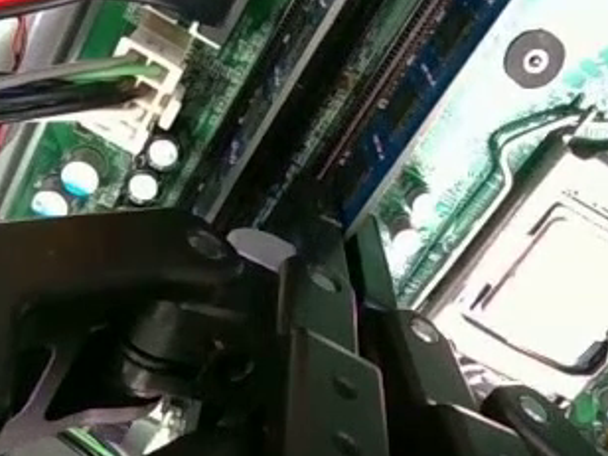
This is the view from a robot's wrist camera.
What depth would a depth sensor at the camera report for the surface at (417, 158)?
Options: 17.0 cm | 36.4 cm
17.0 cm

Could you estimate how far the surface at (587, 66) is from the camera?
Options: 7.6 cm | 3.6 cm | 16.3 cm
16.3 cm

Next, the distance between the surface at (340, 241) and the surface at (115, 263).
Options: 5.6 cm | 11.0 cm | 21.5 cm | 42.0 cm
5.6 cm

